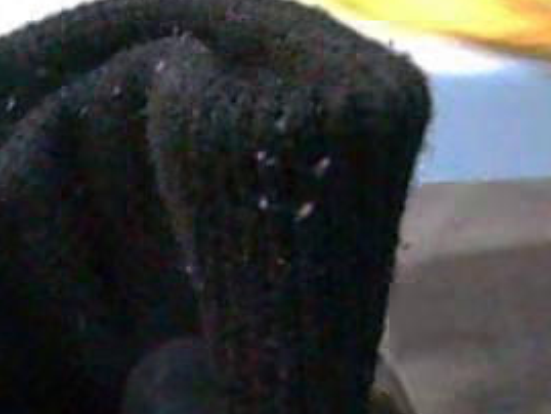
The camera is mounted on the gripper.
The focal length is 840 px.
Query: i need the depth for the point at (115, 330)
[cm] Digits only.
Result: 8.7
Query: What distance separates the point at (101, 226) from the point at (175, 29), in cm? Digits only.
Result: 2.1
Query: Is the point at (31, 138) less than 20 cm from the camera?
Result: yes
Query: the depth at the point at (121, 347), in cm? Digits only.
Result: 8.8
Query: Quick one: depth of the point at (97, 324), in cm? Digits only.
Result: 8.6
Query: Report the depth value at the point at (101, 226). [cm] Digits only.
Result: 8.1
Query: In this picture, how far from the camera is the point at (175, 29), in cm? Digits only.
Result: 7.3
Query: What distance separates the point at (105, 64) from the camera, in cm? Digits only.
Result: 7.6
